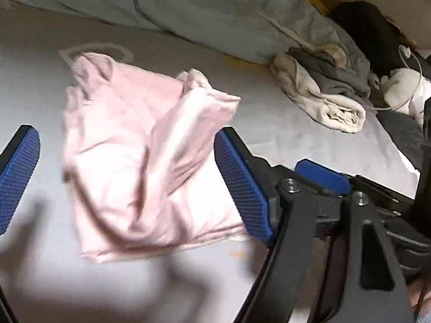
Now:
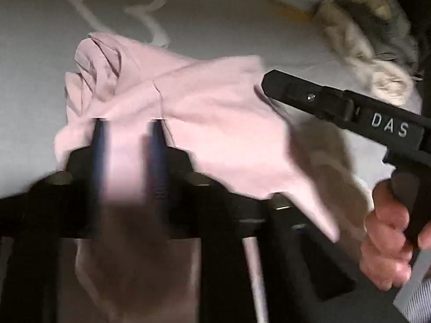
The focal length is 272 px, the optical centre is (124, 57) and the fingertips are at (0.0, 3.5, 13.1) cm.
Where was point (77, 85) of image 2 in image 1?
[72, 94]
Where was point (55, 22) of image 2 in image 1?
[52, 67]
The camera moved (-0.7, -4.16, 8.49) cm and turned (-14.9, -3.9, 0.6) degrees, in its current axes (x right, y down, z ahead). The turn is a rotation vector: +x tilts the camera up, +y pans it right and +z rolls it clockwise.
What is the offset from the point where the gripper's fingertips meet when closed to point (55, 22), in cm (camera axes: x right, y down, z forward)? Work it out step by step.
Same point in image 1: (52, 67)
Lens distortion: small
Corrected for the turn = (52, 67) rotated by (14.9, 3.9, -0.6) degrees = (70, -4)
Shift in y = -4 - 22 = -26 px
Pixels from centre = -4 - 57 = -61 px
Depth = (focal length * move down - pixels from centre * move ahead) / shift = (272 * (-4.16) - (-61) * 8.49) / (-26) = (-1131.52 - (-517.89)) / (-26) = -613.63 / (-26) = 23.6 cm
Right of the camera ≈ -6.1 cm
Down from the camera ≈ -3.1 cm
Offset = (right, down, depth) - fingertips = (-6.1, -3.1, 23.6) - (0.0, 3.5, 13.1) = (-6.1, -6.6, 10.5) cm
Would closing now pinch that exact spot? no
